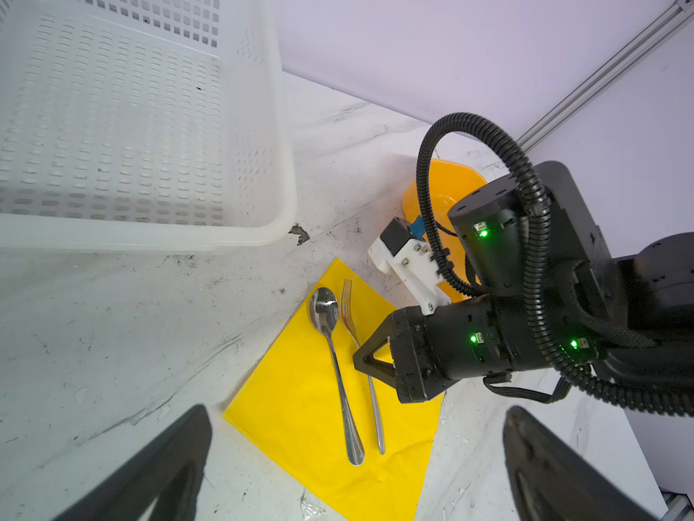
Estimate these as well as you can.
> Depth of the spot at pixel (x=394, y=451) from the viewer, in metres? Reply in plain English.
From the viewpoint of this photo, the spot at pixel (x=394, y=451) is 0.302m away.
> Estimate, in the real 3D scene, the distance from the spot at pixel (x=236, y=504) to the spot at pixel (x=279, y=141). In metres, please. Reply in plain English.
The estimated distance from the spot at pixel (x=279, y=141) to the spot at pixel (x=236, y=504) is 0.280m.
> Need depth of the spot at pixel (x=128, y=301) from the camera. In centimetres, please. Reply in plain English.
The distance from the camera to the spot at pixel (x=128, y=301) is 26.0cm.
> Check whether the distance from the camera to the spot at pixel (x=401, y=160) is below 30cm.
No.
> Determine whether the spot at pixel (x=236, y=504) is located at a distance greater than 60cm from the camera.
No.
